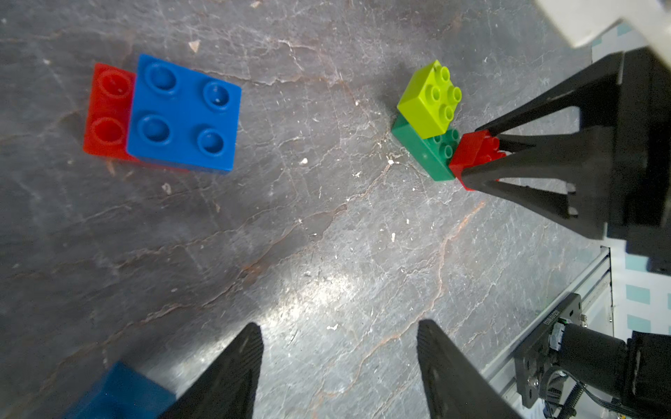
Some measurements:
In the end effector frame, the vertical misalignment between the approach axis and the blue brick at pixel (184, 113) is 78 millimetres up.
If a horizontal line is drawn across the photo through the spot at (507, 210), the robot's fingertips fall below it.
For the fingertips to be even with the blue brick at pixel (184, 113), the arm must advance 24 millimetres.
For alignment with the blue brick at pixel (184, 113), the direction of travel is left.
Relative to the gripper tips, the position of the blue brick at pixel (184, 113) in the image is higher.
